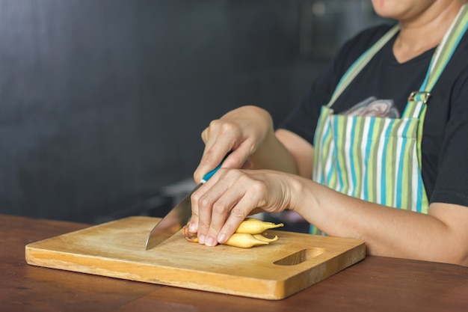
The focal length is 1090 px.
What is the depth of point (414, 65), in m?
1.73
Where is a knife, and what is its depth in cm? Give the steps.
Location: (176, 216)
Edges: (147, 249), (228, 153)
Size in pixels = √((228 − 147)² + (249 − 153)²) = 126 px
Actual size ≈ 17.0 cm
Depth = focal length × actual size / size in pixels = 1090 × 17.0 / 126 = 147.1 cm
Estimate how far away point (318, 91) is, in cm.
193.4
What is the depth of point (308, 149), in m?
1.92
